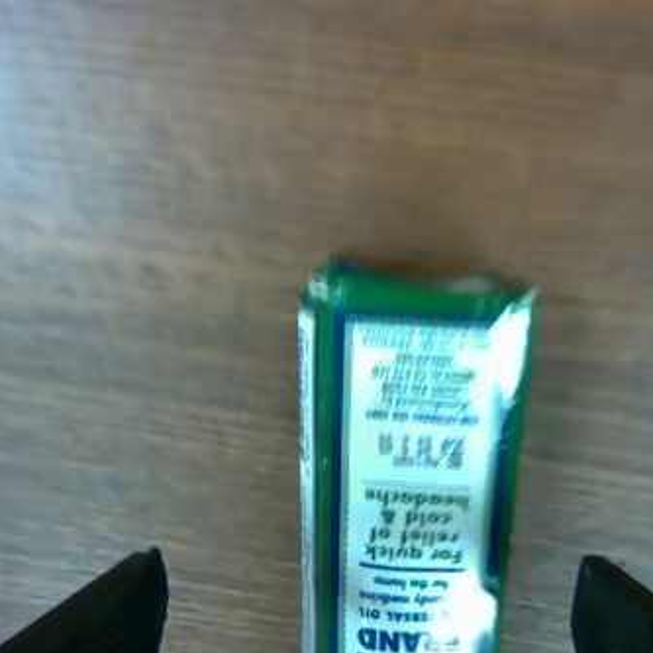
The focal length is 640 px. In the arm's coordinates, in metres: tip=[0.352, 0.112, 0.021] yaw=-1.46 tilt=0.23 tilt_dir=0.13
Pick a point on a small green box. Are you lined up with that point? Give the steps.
Small green box: at (412, 469)
Where the gripper would land: (367, 569)
Error right in the image ≈ 0.007 m
Error up in the image ≈ 0.016 m
Image right, in the arm's axes = (cos(yaw), sin(yaw)) = (cos(-1.46), sin(-1.46)) = (0.111, -0.994)
Image up, in the arm's axes = (-sin(yaw), cos(yaw)) = (0.994, 0.111)
Move = error right × image right + error up × image up = 0.007 × (0.111, -0.994) + 0.016 × (0.994, 0.111) = (0.017, -0.005) m
Goal = tip + move = (0.352, 0.112) + (0.017, -0.005) = (0.369, 0.107) m
Distance to move = √(0.017² + (-0.005)²) = 0.018 m
Lined up (within 0.02 m)? 0.018 < 0.02, so yes
